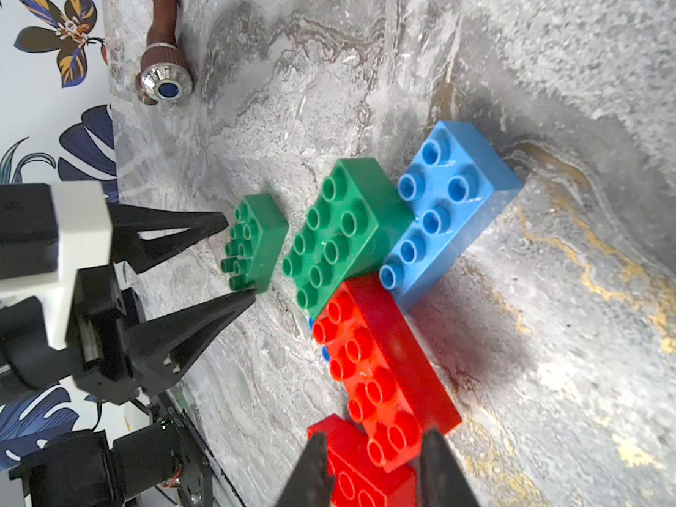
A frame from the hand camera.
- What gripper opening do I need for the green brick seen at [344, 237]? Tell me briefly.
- Around 0.036 m, I'd say.
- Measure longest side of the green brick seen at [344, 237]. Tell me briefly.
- 0.065 m end to end.
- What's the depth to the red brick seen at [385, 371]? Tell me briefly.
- Roughly 0.147 m from the viewpoint.
